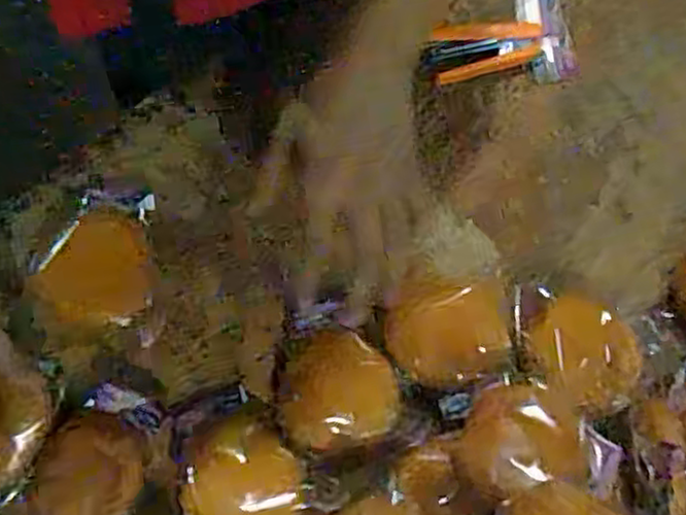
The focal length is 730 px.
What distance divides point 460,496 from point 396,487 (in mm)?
42

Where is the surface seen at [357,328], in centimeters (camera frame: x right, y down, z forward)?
(1.1, 5.0, 55.8)

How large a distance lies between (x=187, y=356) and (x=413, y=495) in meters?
0.186

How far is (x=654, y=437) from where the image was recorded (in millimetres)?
497

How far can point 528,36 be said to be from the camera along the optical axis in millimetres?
595

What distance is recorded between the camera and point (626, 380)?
1.710 ft

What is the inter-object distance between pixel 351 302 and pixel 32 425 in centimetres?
23.8

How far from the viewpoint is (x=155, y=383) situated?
0.544 meters

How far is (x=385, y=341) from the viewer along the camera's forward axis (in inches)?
21.83

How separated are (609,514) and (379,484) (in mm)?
144

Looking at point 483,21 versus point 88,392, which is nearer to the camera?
point 88,392

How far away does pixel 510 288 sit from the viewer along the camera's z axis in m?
0.558

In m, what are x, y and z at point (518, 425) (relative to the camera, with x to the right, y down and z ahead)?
(0.119, 0.111, 0.517)

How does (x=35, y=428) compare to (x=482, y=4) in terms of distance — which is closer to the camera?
(x=35, y=428)

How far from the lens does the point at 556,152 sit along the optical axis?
1.943 feet

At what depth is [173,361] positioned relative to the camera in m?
0.552

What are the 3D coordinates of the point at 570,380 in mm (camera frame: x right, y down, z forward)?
(158, 83, 525)

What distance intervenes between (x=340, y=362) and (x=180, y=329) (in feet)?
0.398

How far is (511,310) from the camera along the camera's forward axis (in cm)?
55.3

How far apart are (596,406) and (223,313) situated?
27.4 cm

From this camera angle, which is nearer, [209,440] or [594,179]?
[209,440]
